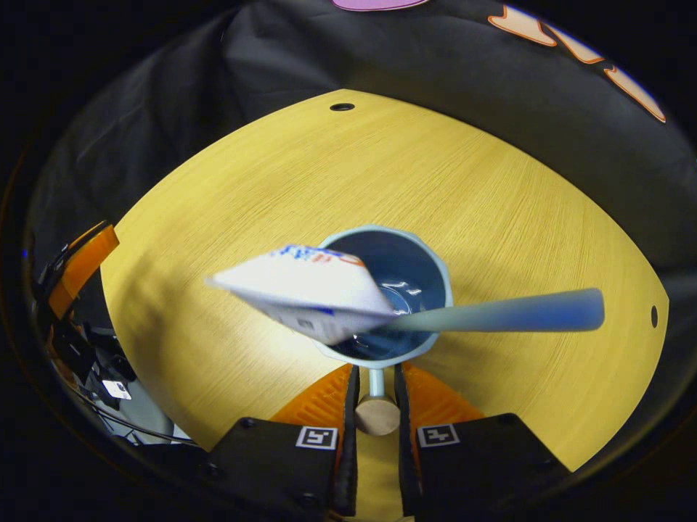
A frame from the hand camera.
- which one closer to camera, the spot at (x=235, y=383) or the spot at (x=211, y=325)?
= spot at (x=235, y=383)
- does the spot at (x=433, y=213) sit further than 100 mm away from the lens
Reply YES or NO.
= YES.
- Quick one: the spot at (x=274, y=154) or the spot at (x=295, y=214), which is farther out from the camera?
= spot at (x=274, y=154)
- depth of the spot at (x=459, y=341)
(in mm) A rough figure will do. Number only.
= 189
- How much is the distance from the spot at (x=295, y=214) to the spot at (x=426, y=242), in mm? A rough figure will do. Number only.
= 156
